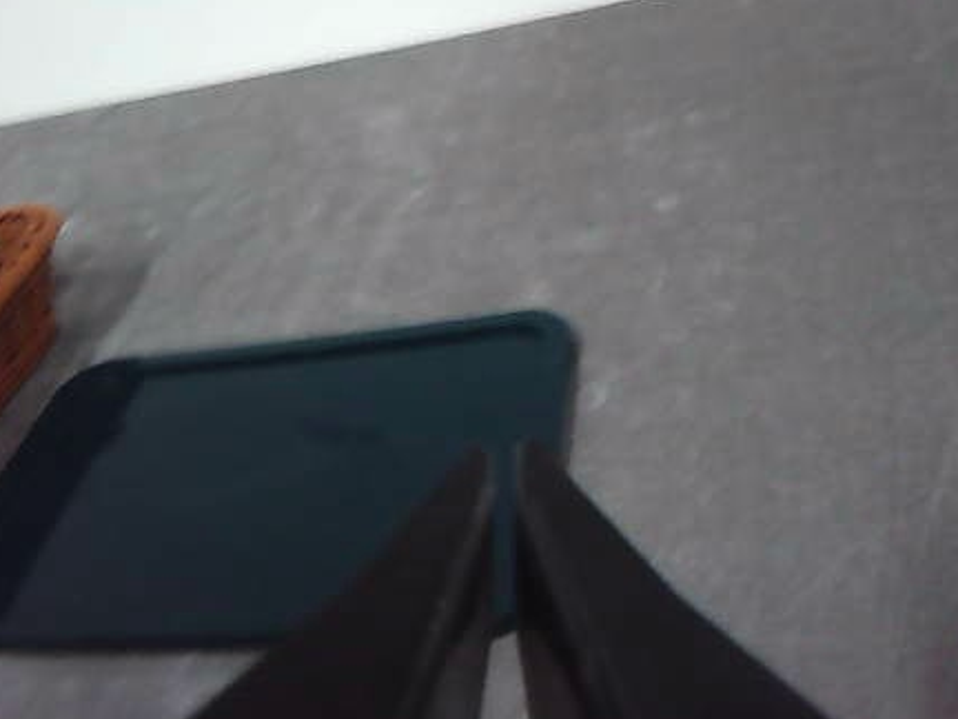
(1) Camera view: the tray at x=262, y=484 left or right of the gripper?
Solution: Left.
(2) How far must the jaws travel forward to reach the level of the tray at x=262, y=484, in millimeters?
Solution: About 250 millimeters.
